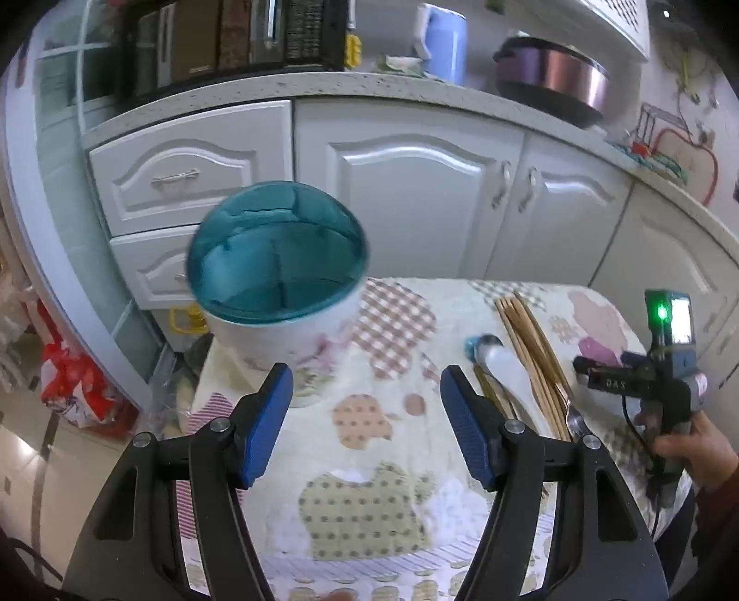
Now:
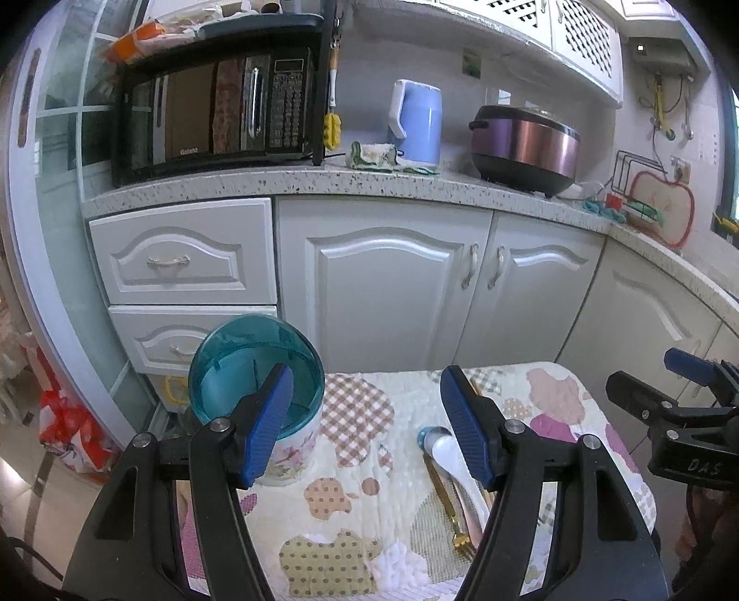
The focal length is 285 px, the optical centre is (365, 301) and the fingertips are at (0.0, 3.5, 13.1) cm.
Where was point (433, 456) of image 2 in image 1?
[487, 367]
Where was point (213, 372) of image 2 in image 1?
[219, 253]
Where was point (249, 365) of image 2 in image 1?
[265, 249]
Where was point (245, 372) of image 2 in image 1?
[260, 258]
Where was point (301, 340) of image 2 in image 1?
[337, 208]
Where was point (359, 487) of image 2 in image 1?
[402, 405]
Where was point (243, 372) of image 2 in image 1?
[257, 257]
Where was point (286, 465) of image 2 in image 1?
[312, 368]
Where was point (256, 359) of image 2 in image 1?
[276, 242]
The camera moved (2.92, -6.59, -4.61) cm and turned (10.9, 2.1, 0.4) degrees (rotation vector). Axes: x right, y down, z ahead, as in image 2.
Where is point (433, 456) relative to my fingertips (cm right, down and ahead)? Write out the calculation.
Match in image 1: (487, 367)
Lens distortion: significant, but it mostly cancels in the depth
Corrected for the turn = (487, 367) rotated by (-10.9, -2.1, -0.4) degrees = (483, 425)
Disparity in x = 483 - 433 = 50 px
Pixels from centre = 483 - 365 = 118 px
Depth = (focal length * move right - pixels from centre * move ahead) / disparity = (285 * 2.92 - 118 * (-4.61)) / 50 = (832.2 - (-543.98)) / 50 = 1376.18 / 50 = 27.5 cm
Right of the camera ≈ 7.6 cm
Down from the camera ≈ 17.0 cm
From the fingertips = (right, down, depth) - fingertips = (7.6, 17.0, 27.5) - (0.0, 3.5, 13.1) = (7.6, 13.5, 14.4) cm
Would closing now pinch that exact spot? no
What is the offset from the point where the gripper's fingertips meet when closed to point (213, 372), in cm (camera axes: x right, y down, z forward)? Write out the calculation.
Match in image 1: (219, 253)
Lens distortion: too large to triangulate
Depth by eye ≈ 23.6 cm
Right of the camera ≈ -14.4 cm
Down from the camera ≈ 6.7 cm
From the fingertips = (right, down, depth) - fingertips = (-14.4, 6.7, 23.6) - (0.0, 3.5, 13.1) = (-14.4, 3.2, 10.5) cm
Would closing now pinch that exact spot? no
